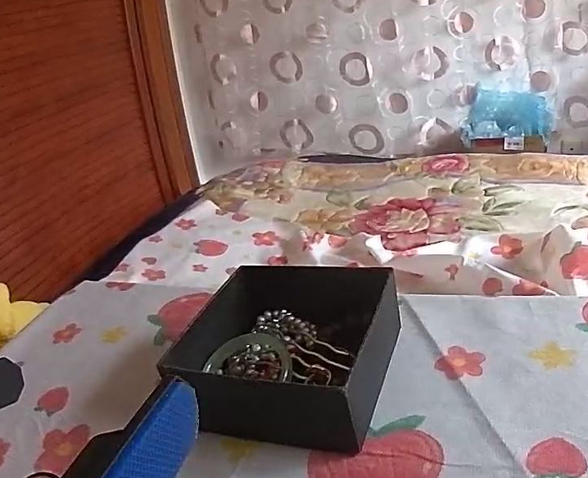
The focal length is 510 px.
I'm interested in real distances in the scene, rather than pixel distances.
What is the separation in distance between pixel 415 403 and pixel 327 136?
80.33 inches

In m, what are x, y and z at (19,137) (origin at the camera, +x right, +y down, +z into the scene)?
(-0.618, -0.216, 0.981)

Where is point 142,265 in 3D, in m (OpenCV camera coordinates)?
(-0.325, 0.054, 1.046)

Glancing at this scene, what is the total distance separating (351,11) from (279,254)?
1.31 metres

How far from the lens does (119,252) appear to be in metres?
1.17

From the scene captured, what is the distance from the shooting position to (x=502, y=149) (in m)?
1.76

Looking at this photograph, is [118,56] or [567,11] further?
[567,11]

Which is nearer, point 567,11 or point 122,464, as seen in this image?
point 122,464

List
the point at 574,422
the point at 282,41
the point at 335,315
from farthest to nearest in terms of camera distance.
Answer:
the point at 282,41, the point at 335,315, the point at 574,422

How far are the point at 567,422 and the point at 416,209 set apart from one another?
1009 millimetres

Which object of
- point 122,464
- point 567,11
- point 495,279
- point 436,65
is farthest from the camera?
point 436,65

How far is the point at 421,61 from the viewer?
1.98m

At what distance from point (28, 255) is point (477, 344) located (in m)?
0.99

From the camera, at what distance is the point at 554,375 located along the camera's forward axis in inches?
11.52

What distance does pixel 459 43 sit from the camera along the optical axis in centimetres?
189.2

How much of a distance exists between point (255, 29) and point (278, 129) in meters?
0.48

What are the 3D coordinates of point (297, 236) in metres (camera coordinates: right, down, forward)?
(0.008, -0.006, 1.161)

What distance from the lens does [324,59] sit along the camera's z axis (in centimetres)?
210.6

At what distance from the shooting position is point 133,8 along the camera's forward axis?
1.29 metres

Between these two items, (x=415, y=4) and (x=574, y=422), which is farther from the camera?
(x=415, y=4)

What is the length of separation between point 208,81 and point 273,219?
4.295 ft

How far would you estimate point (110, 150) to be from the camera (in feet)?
4.16

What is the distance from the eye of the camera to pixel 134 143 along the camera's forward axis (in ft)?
4.46
